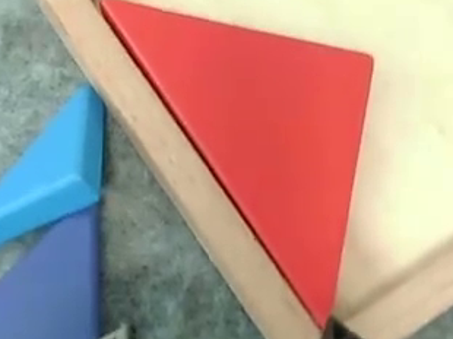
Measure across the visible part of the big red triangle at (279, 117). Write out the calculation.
Real size ≈ 4.9 cm
Opposite edges: (208, 167), (368, 57)
Size in the image = √((368 - 208)² + (167 - 57)²) = 194 px
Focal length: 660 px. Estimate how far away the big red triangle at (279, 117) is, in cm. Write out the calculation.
Distance = focal length × real size / size in the image = 660 × 4.9 / 194 = 16.7 cm
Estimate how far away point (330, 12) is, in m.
0.18
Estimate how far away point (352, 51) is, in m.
0.16
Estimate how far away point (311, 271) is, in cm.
15.2
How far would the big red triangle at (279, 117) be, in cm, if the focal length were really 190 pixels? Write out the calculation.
Distance = focal length × real size / size in the image = 190 × 4.9 / 194 = 4.8 cm
